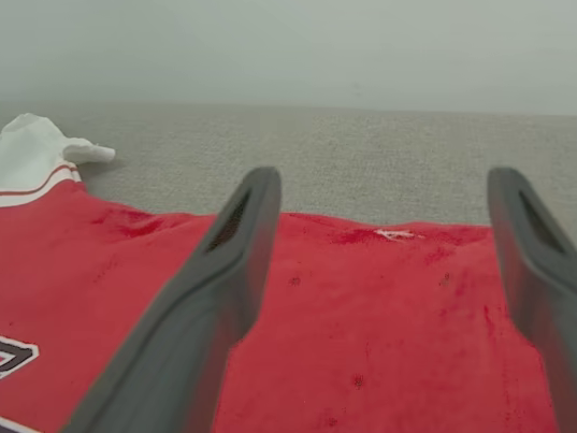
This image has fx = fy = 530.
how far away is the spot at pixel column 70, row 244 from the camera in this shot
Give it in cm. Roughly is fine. Approximately 33 centimetres.
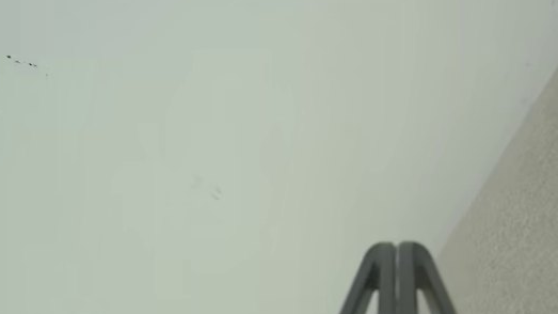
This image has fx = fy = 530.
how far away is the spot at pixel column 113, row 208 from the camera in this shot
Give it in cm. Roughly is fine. Approximately 78 centimetres.
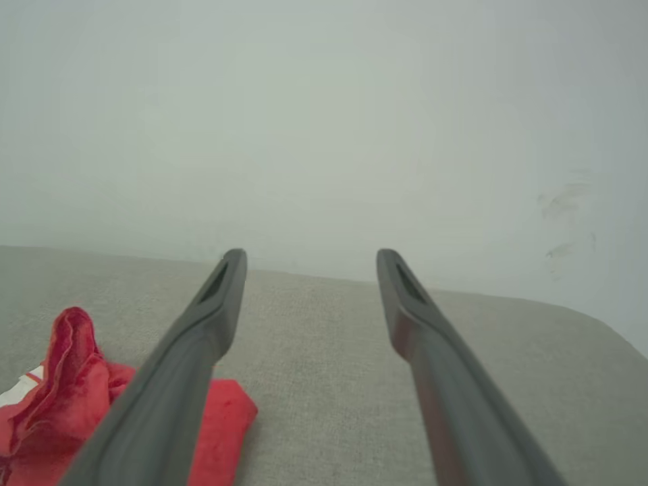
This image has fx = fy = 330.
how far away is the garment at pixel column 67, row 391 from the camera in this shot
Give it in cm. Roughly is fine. Approximately 20 centimetres.
